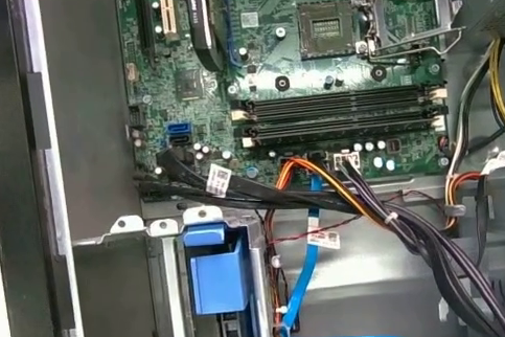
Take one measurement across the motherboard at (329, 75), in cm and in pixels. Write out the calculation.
True size ≈ 24.5 cm
Endpoints: (125, 75), (442, 75)
Size in the image = 442 − 125 = 317 px
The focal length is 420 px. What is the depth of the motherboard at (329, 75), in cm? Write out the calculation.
Depth = focal length × true size ÷ size in the image = 420 × 24.5 ÷ 317 = 32.5 cm
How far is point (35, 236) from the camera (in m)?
0.168
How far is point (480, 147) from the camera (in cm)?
33.0
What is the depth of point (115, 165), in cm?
27.8
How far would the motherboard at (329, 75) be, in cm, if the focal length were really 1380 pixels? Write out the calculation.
Depth = focal length × true size ÷ size in the image = 1380 × 24.5 ÷ 317 = 106.7 cm
